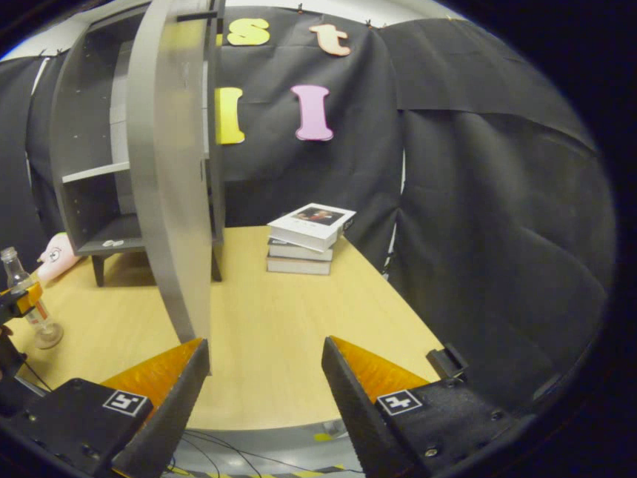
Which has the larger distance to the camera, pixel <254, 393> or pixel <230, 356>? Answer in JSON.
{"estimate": "pixel <230, 356>"}
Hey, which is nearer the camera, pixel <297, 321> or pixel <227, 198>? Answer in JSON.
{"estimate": "pixel <297, 321>"}
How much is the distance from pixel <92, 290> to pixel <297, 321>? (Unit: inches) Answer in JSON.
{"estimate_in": 20.0}
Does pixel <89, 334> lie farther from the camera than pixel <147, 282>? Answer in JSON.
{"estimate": false}
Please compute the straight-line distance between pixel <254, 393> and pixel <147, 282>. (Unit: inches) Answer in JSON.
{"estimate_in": 15.4}
